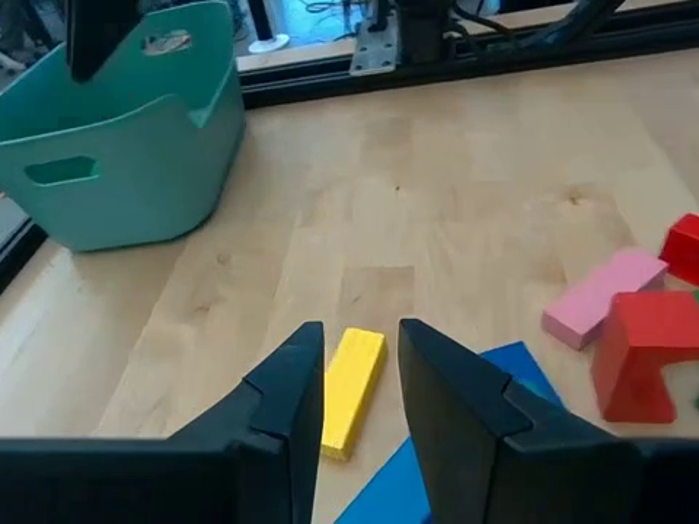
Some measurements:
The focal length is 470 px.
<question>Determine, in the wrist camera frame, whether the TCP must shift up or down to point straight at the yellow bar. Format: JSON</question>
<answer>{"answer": "down"}</answer>
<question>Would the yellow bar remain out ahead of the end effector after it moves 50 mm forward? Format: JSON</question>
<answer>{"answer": true}</answer>
